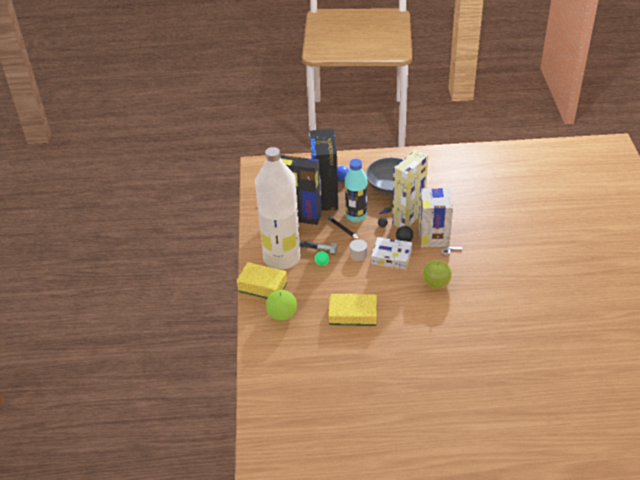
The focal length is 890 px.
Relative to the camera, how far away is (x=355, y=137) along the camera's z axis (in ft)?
12.880

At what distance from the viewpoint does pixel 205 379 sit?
9.762 feet

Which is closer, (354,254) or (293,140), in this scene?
(354,254)

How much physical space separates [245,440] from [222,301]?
1522mm

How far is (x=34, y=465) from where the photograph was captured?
9.035ft

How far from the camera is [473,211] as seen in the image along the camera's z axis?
2199 mm

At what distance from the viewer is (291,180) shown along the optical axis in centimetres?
193.0

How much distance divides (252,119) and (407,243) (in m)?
2.107

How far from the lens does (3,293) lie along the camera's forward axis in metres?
3.299

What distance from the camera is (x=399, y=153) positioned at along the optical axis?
2378 mm

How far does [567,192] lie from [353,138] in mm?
1778

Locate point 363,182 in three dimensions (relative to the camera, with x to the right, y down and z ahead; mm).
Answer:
(103, -136, 2111)

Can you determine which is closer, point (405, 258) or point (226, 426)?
point (405, 258)

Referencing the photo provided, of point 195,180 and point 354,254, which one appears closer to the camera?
point 354,254

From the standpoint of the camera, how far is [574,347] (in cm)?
187.6

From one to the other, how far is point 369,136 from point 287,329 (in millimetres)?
2113

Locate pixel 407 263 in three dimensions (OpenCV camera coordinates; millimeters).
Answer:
(203, 54, 2063)

